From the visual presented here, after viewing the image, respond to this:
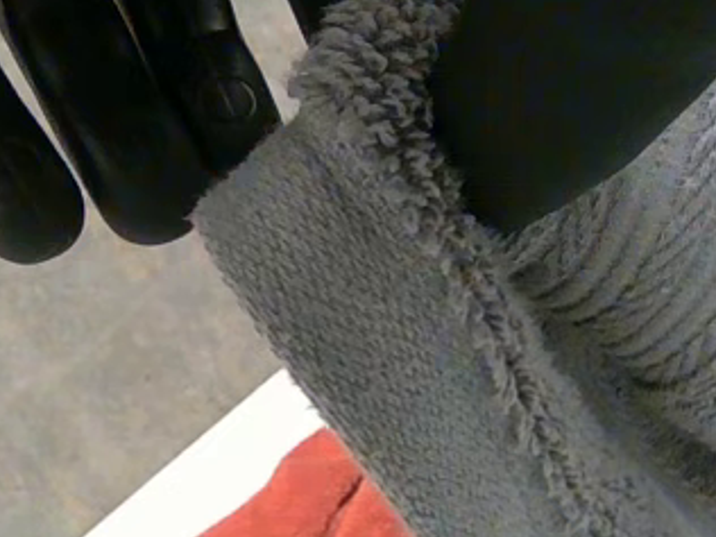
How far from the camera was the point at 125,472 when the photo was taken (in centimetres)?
70.4

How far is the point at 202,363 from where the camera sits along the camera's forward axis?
70.5 cm

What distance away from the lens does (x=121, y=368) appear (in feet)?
2.233

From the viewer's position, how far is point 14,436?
66.2 centimetres

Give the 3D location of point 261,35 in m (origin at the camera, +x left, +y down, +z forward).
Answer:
(0.073, -0.175, 0.659)

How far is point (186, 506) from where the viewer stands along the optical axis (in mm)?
646

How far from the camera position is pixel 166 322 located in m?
0.684

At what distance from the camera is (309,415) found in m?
0.640

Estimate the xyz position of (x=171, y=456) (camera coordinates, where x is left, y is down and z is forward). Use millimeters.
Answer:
(152, 153, 714)

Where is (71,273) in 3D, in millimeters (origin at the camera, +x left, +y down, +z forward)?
(214, 3, 645)

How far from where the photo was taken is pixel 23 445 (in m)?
0.666

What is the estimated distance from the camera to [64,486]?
2.255 ft
